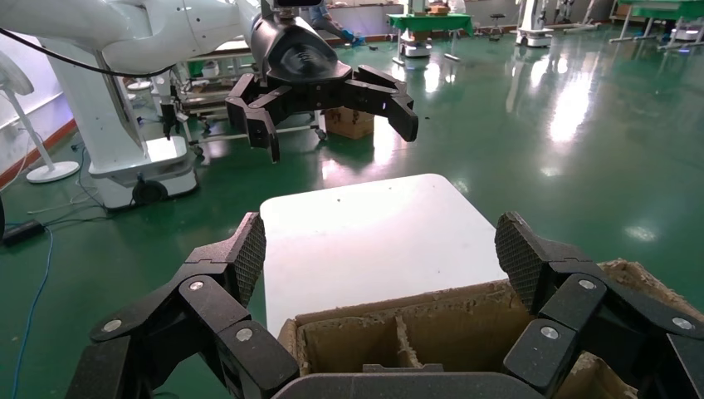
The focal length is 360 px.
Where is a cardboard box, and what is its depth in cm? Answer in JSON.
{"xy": [350, 124], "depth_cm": 298.5}
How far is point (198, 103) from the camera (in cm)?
282.3
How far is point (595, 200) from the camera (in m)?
2.28
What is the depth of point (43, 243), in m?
1.93
